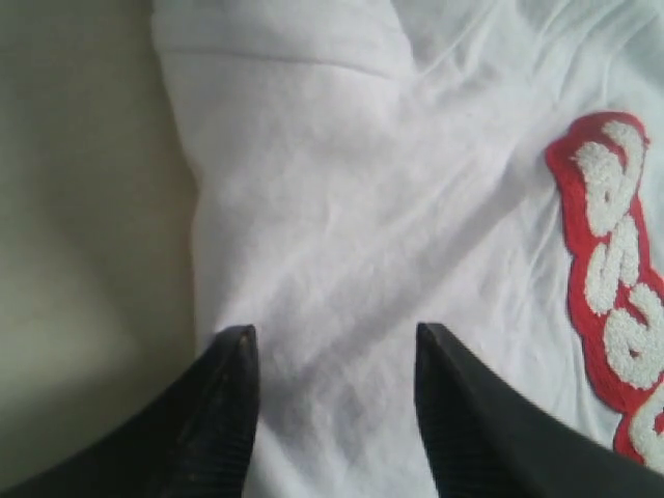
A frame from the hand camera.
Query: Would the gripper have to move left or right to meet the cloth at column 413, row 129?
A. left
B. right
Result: B
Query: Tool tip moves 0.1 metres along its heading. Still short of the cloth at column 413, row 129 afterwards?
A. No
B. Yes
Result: A
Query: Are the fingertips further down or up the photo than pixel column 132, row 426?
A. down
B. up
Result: B
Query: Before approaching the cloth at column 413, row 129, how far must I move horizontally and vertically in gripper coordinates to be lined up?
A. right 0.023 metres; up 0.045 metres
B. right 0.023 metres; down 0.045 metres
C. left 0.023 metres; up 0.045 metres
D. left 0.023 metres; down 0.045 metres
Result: A
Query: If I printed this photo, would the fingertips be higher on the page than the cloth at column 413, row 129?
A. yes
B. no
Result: B
